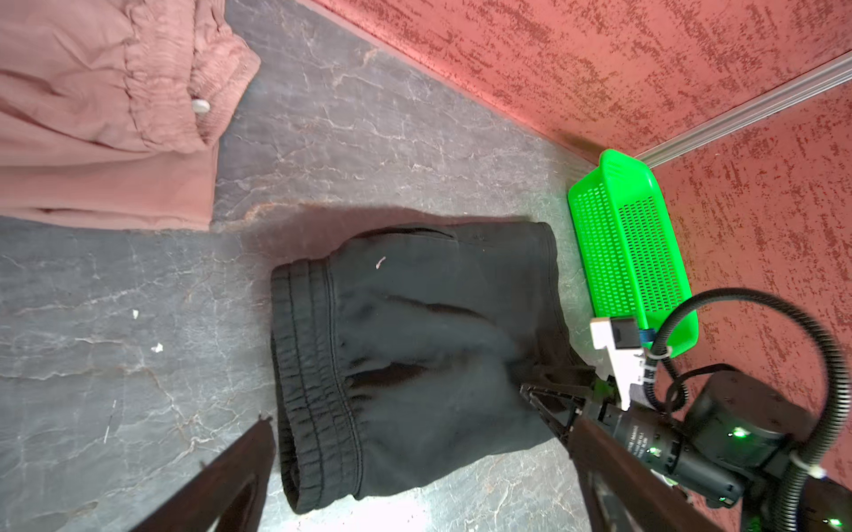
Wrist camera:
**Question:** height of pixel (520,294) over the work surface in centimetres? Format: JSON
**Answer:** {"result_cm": 2.3}

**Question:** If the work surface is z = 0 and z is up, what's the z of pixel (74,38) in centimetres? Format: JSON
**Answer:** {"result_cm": 3.6}

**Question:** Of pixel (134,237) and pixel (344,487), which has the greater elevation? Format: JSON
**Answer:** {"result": "pixel (344,487)"}

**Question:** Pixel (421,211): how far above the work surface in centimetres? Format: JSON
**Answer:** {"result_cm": 0.0}

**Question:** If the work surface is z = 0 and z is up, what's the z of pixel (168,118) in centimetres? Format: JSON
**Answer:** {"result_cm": 4.3}

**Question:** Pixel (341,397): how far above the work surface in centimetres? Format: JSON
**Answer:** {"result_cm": 3.9}

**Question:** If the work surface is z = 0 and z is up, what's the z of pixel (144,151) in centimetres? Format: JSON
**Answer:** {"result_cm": 1.8}

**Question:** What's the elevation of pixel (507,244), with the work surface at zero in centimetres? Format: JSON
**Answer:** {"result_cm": 2.8}

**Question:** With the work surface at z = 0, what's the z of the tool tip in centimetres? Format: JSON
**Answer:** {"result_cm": 22.3}

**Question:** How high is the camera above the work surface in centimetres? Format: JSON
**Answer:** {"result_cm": 31.1}

